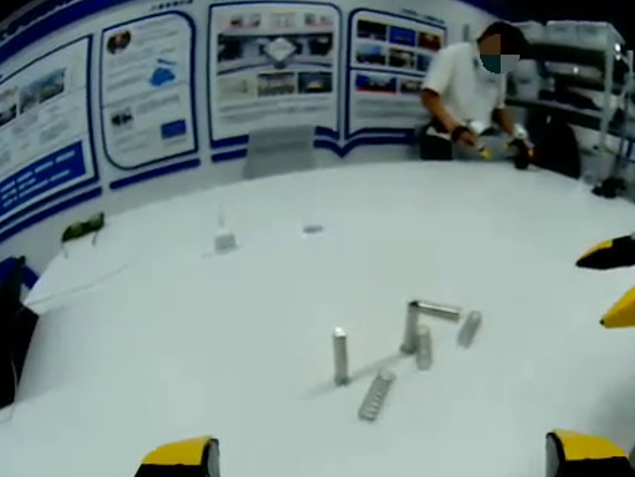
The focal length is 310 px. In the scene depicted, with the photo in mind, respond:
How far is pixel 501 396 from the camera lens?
222 millimetres

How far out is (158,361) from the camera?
30.7cm

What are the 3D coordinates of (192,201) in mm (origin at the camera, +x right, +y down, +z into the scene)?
(-389, -124, 920)

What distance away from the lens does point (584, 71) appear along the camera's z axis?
7.420 ft

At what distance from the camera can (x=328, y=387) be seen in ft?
0.858

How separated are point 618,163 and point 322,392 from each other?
2.891 meters

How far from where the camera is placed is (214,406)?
0.816 ft

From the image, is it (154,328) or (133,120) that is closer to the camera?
(154,328)

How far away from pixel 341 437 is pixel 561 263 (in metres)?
0.495

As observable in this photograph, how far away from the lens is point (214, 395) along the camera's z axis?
261 mm

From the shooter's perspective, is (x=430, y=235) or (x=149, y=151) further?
(x=149, y=151)

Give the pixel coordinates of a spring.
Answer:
(378, 393)

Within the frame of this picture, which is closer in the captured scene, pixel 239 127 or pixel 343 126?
pixel 239 127

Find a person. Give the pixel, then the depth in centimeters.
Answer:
(467, 87), 136.5 centimeters

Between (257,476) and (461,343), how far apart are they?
243 mm

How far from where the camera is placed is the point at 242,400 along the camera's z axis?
0.254m

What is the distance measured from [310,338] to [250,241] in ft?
1.004

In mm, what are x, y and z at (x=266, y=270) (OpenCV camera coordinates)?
(-78, 48, 474)

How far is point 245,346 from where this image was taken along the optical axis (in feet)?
1.059
